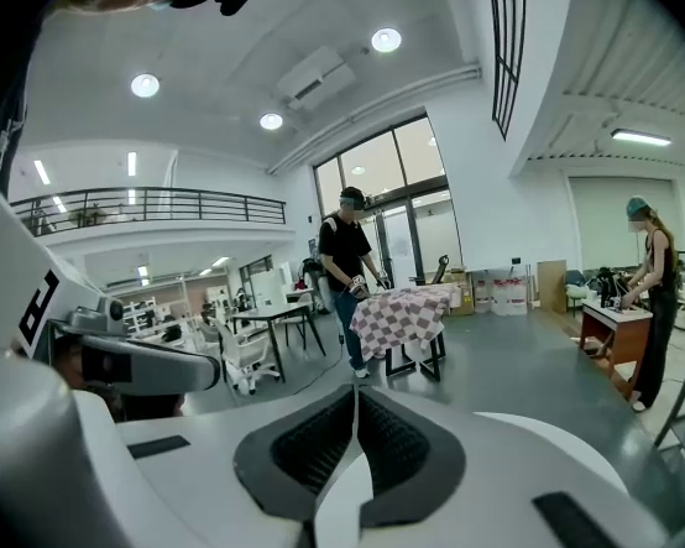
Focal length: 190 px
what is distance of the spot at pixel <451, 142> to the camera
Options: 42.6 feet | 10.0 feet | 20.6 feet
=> 10.0 feet
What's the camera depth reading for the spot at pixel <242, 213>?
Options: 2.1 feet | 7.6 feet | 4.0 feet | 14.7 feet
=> 14.7 feet
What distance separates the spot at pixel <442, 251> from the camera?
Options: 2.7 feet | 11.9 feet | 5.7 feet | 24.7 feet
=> 11.9 feet
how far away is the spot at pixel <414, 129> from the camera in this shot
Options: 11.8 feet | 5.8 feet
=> 11.8 feet
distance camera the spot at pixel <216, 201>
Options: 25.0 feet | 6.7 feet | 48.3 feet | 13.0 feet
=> 13.0 feet
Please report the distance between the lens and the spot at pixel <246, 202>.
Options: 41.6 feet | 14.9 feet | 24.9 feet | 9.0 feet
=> 14.9 feet
